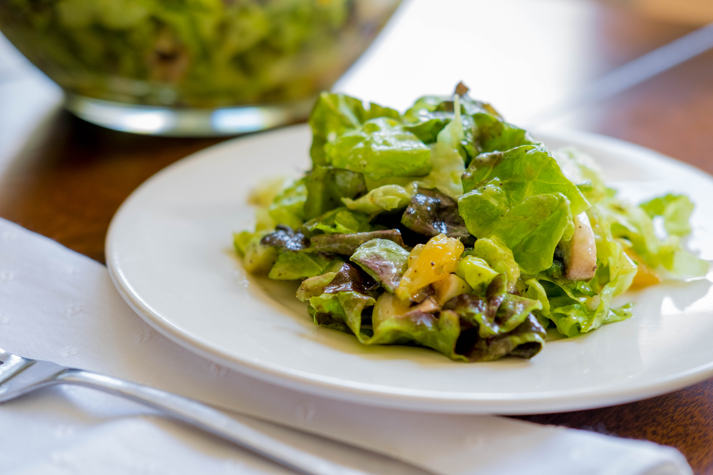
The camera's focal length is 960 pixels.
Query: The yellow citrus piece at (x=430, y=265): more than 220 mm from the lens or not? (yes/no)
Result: yes
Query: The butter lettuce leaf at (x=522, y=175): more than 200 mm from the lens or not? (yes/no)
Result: yes
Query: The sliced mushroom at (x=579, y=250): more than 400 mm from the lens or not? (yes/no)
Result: no
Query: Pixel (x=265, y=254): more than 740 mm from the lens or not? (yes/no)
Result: no
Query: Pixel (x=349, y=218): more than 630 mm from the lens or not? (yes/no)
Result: no
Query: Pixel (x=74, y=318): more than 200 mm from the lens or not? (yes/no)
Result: yes
